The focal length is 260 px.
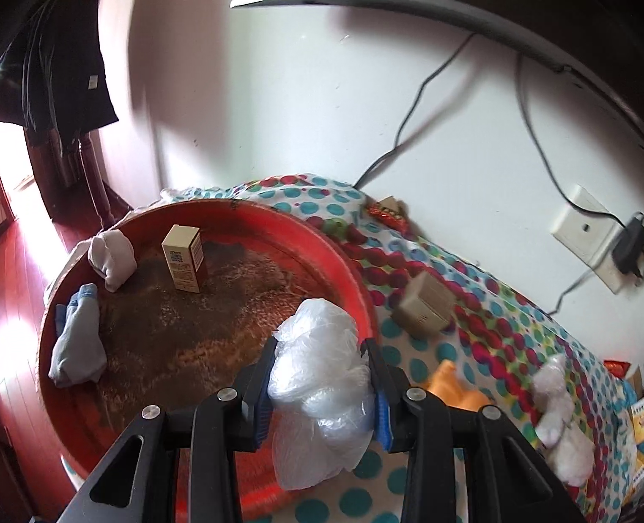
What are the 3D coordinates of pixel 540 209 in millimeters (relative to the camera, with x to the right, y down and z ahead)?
(296, -77, 257)

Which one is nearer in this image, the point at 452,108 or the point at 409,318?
the point at 409,318

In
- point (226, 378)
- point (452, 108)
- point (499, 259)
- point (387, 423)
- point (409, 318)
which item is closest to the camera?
point (387, 423)

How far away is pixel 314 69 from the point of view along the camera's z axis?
1.083 ft

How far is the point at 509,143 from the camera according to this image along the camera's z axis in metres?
0.243

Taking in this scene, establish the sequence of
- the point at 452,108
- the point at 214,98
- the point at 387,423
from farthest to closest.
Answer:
the point at 214,98
the point at 452,108
the point at 387,423

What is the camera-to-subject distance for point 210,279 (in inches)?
10.25

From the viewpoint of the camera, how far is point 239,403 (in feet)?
0.228

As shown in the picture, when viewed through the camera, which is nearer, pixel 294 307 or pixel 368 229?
pixel 294 307

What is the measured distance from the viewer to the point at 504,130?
0.788ft

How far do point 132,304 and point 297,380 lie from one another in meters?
0.234

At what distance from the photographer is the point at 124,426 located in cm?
13.2

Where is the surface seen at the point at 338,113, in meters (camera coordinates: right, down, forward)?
(0.025, -0.230, 0.358)

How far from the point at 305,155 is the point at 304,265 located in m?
0.238

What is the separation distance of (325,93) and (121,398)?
46.1 cm

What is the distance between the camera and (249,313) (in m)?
0.240

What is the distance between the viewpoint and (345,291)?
0.249 meters

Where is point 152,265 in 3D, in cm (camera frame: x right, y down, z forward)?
(-19.8, 0.2, 25.8)

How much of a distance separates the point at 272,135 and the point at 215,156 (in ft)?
0.657

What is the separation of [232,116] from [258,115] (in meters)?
0.077

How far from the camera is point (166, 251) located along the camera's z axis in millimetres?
207

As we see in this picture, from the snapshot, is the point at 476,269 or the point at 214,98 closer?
the point at 476,269

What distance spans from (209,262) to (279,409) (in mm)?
235
